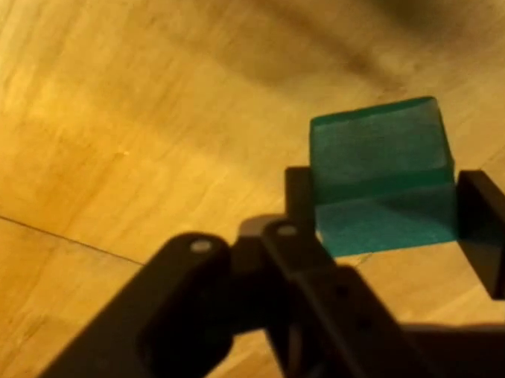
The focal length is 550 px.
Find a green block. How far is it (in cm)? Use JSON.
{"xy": [380, 152], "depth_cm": 15.7}
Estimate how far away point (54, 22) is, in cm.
20.6
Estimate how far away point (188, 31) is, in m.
0.211
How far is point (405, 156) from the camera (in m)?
0.154
